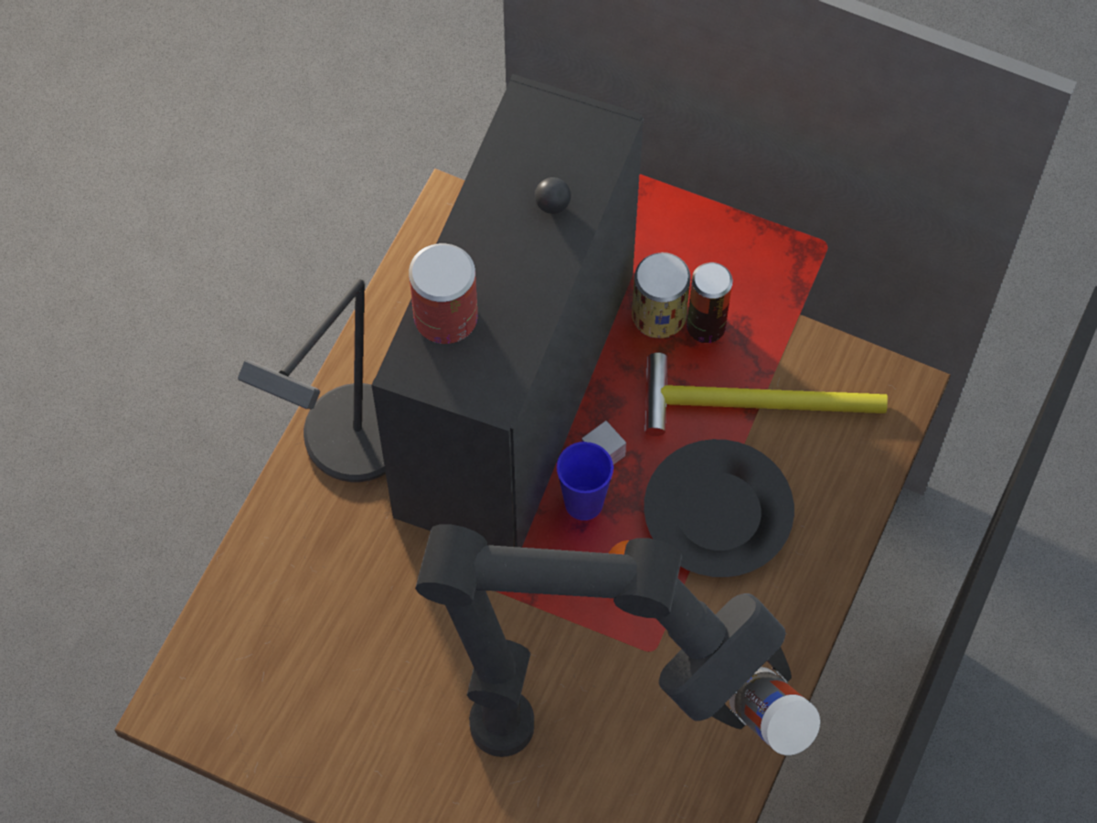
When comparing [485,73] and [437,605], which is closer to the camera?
[437,605]

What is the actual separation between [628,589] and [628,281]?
780 millimetres

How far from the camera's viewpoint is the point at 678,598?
239.1 cm

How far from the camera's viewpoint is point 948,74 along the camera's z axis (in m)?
2.876

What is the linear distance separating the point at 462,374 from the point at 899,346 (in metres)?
1.141

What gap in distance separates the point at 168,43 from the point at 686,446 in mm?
1825

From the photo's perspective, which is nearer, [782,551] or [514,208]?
[514,208]

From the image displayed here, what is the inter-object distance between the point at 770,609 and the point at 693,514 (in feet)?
0.526

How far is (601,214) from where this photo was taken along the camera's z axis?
2.669 m

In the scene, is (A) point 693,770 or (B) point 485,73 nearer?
(A) point 693,770

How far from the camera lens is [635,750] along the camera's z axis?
2.781 meters

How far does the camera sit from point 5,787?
3.690 m

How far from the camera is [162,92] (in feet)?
14.053

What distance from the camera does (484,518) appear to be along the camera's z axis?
2.805 metres

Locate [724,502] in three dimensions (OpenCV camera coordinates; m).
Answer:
(0.229, 0.118, 2.922)

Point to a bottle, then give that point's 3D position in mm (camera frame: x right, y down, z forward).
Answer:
[776, 712], at (246, 325, 2426)

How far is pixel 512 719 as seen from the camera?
2.710 m

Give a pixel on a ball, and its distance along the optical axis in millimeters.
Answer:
[552, 196], 2634 millimeters

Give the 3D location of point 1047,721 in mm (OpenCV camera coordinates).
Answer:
(828, 514, 3737)
